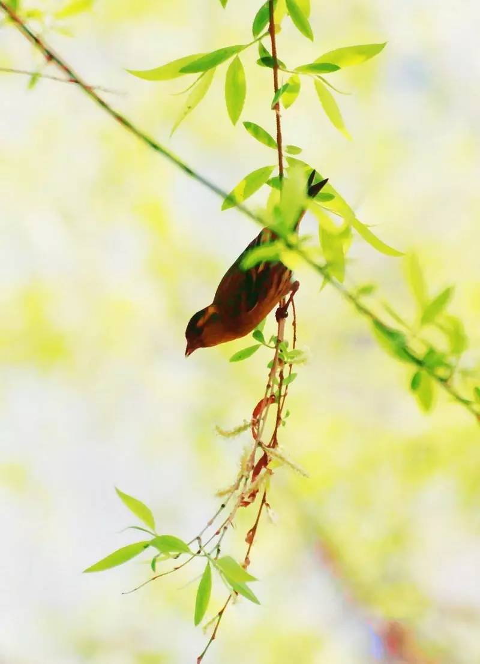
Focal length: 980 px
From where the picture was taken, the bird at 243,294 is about 55.0 cm away.
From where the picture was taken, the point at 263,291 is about 52.9 cm away.
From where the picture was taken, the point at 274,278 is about 51.3 cm away.
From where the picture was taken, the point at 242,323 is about 56.0 cm away.
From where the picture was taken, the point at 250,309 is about 54.8 cm away.
